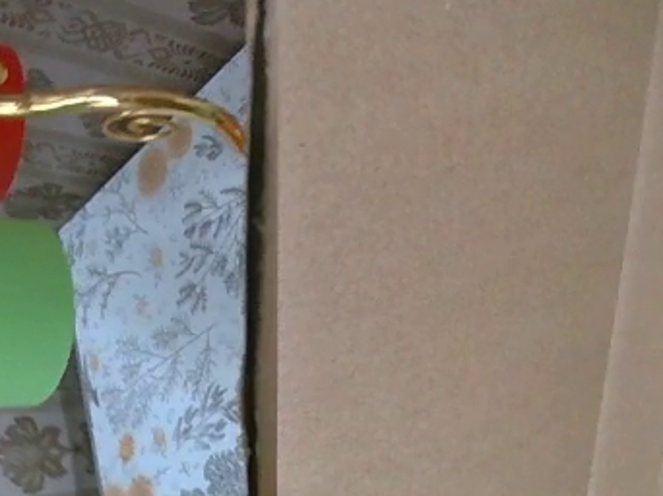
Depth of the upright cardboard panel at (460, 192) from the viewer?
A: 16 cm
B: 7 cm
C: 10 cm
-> A: 16 cm
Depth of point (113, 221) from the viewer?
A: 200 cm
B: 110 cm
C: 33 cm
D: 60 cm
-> D: 60 cm
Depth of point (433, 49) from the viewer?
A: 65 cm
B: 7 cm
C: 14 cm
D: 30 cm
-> C: 14 cm
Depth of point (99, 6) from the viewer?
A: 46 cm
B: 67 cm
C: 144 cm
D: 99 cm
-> A: 46 cm
